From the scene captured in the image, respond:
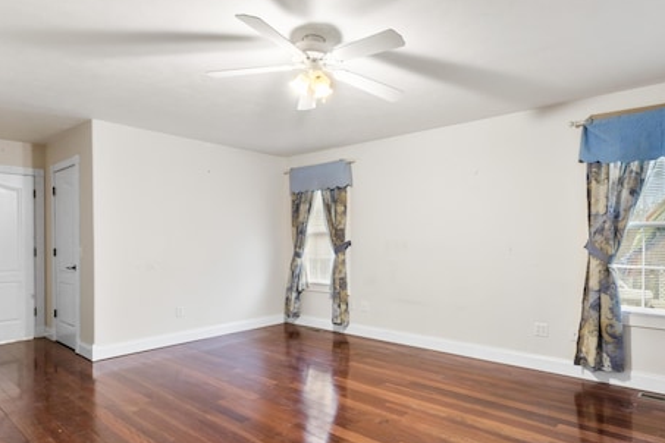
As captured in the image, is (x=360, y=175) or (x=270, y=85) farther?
(x=360, y=175)

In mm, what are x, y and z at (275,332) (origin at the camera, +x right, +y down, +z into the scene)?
(-742, 1515, 5671)

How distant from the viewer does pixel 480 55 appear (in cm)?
277

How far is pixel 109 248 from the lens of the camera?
482 centimetres

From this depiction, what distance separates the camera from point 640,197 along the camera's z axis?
124 inches

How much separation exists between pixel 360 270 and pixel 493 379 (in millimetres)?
2308

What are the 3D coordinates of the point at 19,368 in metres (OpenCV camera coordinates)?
(-3.02, 1.47, 4.42)

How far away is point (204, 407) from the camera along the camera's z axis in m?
3.21

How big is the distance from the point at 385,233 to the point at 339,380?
2043mm

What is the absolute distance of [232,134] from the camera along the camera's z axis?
5172mm

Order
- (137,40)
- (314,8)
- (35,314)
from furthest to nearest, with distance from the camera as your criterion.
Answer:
(35,314) → (137,40) → (314,8)

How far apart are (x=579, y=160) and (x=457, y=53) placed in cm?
166

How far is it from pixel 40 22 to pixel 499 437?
12.1 feet

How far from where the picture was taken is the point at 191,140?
550 cm

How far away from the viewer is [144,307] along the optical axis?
5022mm

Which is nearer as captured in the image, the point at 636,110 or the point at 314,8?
the point at 314,8

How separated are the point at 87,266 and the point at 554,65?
4948mm

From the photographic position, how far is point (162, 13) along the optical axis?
8.14 feet

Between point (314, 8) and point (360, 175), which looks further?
point (360, 175)

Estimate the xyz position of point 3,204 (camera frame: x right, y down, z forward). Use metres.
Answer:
(-3.98, -0.18, 5.69)

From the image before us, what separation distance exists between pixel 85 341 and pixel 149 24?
12.0 ft

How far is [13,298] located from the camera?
567 centimetres

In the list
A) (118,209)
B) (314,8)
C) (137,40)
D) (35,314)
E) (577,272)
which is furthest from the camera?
(35,314)
